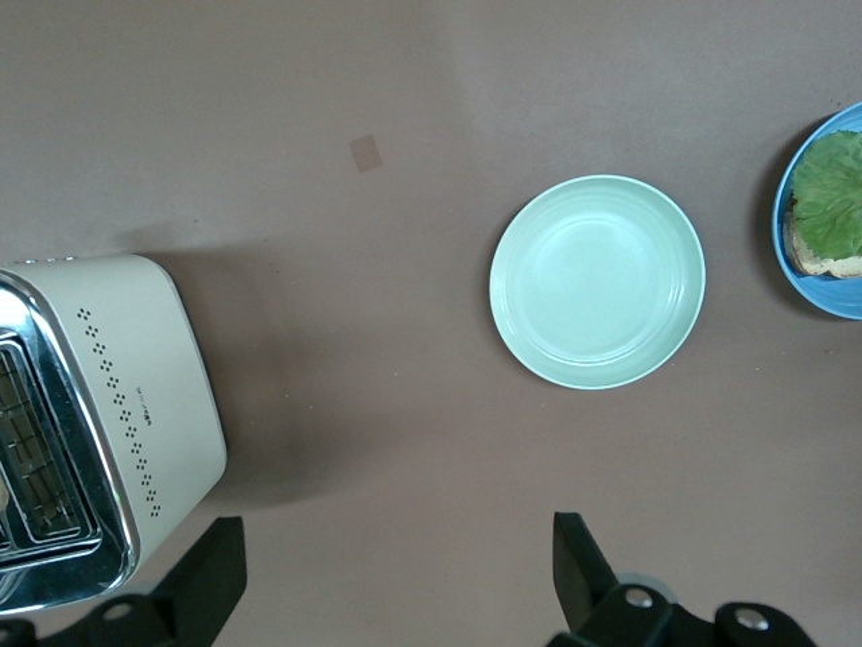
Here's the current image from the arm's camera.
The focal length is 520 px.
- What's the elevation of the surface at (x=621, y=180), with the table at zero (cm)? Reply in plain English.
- Measured up from the table, the surface at (x=621, y=180) is at 1.9 cm.
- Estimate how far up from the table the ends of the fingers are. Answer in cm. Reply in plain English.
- To bring its tips level with the table, the hand must descend 35.9 cm.
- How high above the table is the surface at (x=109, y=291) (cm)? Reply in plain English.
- Measured up from the table, the surface at (x=109, y=291) is at 10.8 cm.
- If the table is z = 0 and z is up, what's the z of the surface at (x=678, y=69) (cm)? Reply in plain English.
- The surface at (x=678, y=69) is 0.0 cm above the table.
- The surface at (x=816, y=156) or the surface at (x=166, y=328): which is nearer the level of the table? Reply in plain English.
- Of the surface at (x=816, y=156) and the surface at (x=166, y=328), the surface at (x=816, y=156) is lower.
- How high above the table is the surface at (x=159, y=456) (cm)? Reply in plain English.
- Measured up from the table, the surface at (x=159, y=456) is at 12.8 cm.
